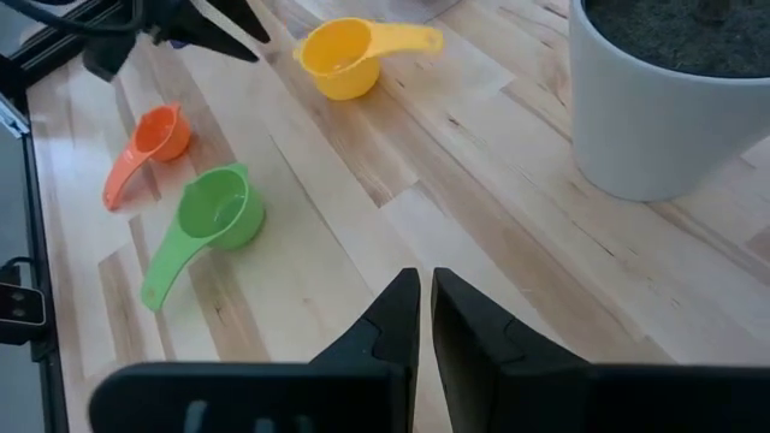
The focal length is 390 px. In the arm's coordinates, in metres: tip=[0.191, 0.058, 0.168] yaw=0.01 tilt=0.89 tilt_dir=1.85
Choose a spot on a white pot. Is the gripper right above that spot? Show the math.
White pot: at (664, 122)
Spot straight below the gripper: (488, 368)
Offset right in the picture ≈ 0.107 m
Offset up in the picture ≈ 0.100 m
Picture right, in the arm's axes = (cos(yaw), sin(yaw)) = (cos(0.01), sin(0.01)) = (1.000, 0.010)
Picture up, in the arm's axes = (-sin(yaw), cos(yaw)) = (-0.010, 1.000)
Move = offset right × picture right + offset up × picture up = 0.107 × (1.000, 0.010) + 0.100 × (-0.010, 1.000) = (0.106, 0.101) m
Target = tip + move = (0.191, 0.058) + (0.106, 0.101) = (0.297, 0.159) m
Distance to move = √(0.106² + 0.101²) = 0.146 m
Lined up (within 0.02 m)? 0.146 ≥ 0.02, so no
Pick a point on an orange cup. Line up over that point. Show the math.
Orange cup: at (159, 142)
Spot straight below the gripper: (488, 368)
Offset right in the picture ≈ -0.321 m
Offset up in the picture ≈ 0.235 m
Picture right, in the arm's axes = (cos(yaw), sin(yaw)) = (cos(0.01), sin(0.01)) = (1.000, 0.010)
Picture up, in the arm's axes = (-sin(yaw), cos(yaw)) = (-0.010, 1.000)
Move = offset right × picture right + offset up × picture up = -0.321 × (1.000, 0.010) + 0.235 × (-0.010, 1.000) = (-0.323, 0.232) m
Target = tip + move = (0.191, 0.058) + (-0.323, 0.232) = (-0.132, 0.290) m
Distance to move = √((-0.323)² + 0.232²) = 0.398 m
Lined up to begin with (within 0.02 m)? 0.398 ≥ 0.02, so no
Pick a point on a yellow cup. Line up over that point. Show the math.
Yellow cup: at (338, 53)
Spot straight below the gripper: (488, 368)
Offset right in the picture ≈ -0.116 m
Offset up in the picture ≈ 0.309 m
Picture right, in the arm's axes = (cos(yaw), sin(yaw)) = (cos(0.01), sin(0.01)) = (1.000, 0.010)
Picture up, in the arm's axes = (-sin(yaw), cos(yaw)) = (-0.010, 1.000)
Move = offset right × picture right + offset up × picture up = -0.116 × (1.000, 0.010) + 0.309 × (-0.010, 1.000) = (-0.119, 0.308) m
Target = tip + move = (0.191, 0.058) + (-0.119, 0.308) = (0.072, 0.366) m
Distance to move = √((-0.119)² + 0.308²) = 0.330 m
Lined up to begin with (within 0.02 m)? 0.330 ≥ 0.02, so no
